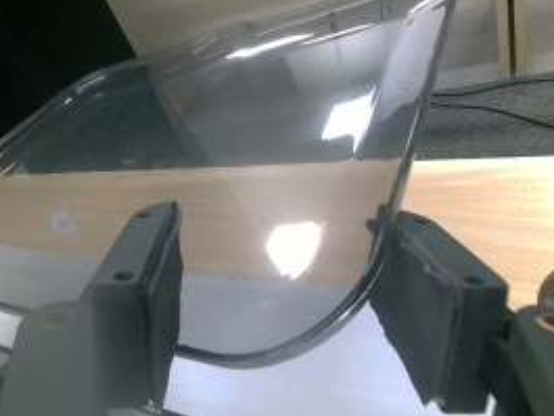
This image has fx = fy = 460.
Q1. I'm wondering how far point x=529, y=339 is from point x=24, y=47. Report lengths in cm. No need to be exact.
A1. About 145 cm.

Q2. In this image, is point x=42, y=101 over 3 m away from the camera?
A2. No.

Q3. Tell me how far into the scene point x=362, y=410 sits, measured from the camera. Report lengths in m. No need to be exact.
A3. About 0.16 m.

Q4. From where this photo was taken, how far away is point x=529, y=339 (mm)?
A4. About 63 mm.

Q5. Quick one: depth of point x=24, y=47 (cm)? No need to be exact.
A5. About 121 cm.

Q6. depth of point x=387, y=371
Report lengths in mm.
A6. About 168 mm.

